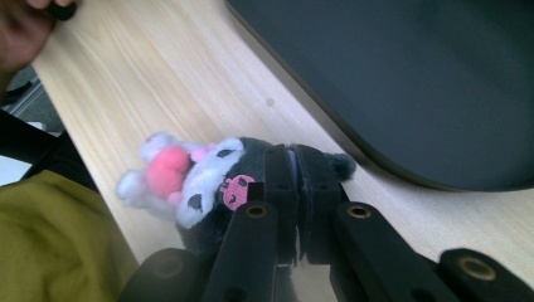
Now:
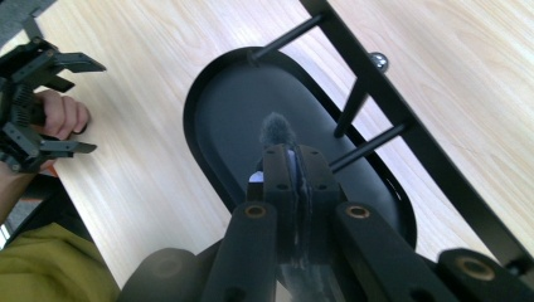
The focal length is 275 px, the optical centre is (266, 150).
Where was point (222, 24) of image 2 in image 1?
out of view
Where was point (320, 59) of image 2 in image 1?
out of view
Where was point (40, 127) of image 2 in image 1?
out of view
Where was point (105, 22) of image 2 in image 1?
out of view
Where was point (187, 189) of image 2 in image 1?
[211, 62]
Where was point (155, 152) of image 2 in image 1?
[166, 24]
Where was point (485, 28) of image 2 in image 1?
out of view
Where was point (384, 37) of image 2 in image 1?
out of view
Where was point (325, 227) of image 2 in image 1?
on the gripper
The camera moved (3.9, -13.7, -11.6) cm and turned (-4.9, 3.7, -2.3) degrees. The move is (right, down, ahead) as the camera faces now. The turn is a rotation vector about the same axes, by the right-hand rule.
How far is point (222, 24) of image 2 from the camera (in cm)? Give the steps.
Same point in image 1: out of view, so can't triangulate
Depth by eye: about 34.3 cm
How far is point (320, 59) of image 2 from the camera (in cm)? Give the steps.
Same point in image 1: out of view, so can't triangulate
Depth by eye: about 31.8 cm
